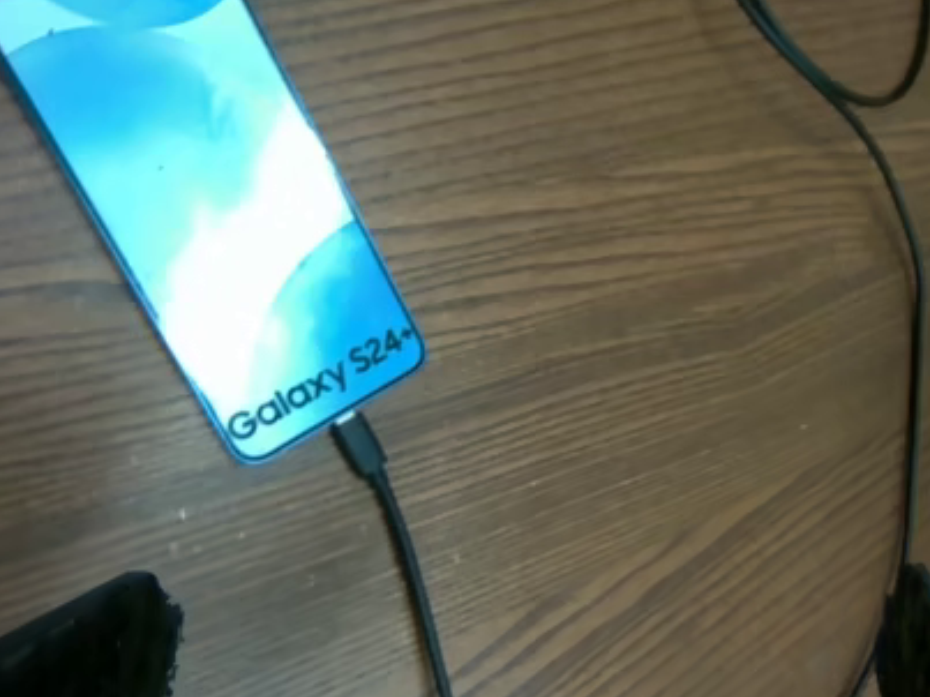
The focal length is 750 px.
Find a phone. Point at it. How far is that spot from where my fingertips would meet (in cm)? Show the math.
Where the fingertips would meet: pixel (529, 615), depth ≈ 9.5 cm
Phone: pixel (128, 45), depth ≈ 22.9 cm
Forward = object depth − fingertip depth = 22.9 − 9.5 = 13.4 cm
Right of the fingertips ≈ -12.5 cm
Down from the fingertips ≈ -12.8 cm
Total distance = √(forward² + right² + down²) = √(13.4² + (-12.5)² + (-12.8)²) = 22.4 cm
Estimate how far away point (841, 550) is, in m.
0.392
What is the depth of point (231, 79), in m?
0.244
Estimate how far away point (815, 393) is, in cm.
38.8
